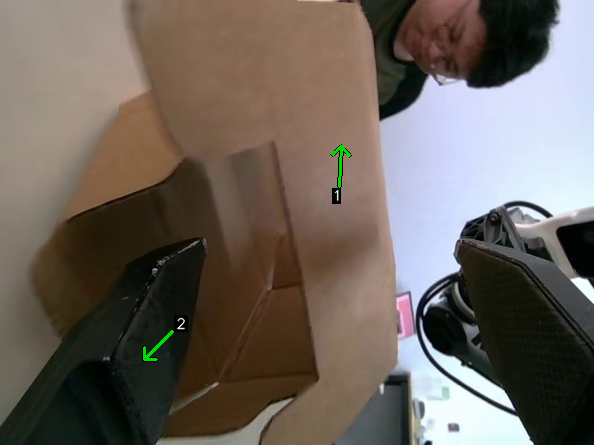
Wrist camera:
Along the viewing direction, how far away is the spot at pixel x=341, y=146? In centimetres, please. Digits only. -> 8.5
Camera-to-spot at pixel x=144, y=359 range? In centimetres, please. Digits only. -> 6.5
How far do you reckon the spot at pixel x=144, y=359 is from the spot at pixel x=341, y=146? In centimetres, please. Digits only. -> 6.0
